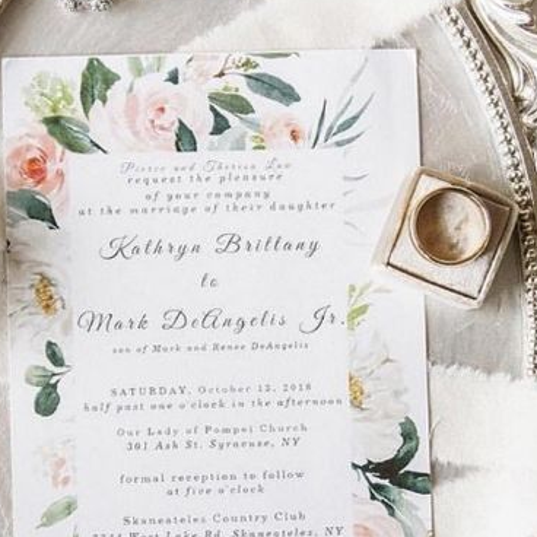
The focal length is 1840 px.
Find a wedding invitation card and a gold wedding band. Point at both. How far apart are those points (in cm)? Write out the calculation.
Wedding invitation card: at (213, 339), depth ≈ 54.5 cm
Gold wedding band: at (451, 226), depth ≈ 53.7 cm
Difference in the image plane ≈ 7.7 cm
Depth difference = 54.5 − 53.7 = 0.8 cm
Distance = √(difference in the image plane² + depth difference²) = √(7.7² + 0.8²) = 7.7 cm
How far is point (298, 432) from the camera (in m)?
0.544
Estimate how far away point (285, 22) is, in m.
0.544
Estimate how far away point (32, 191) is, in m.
0.543
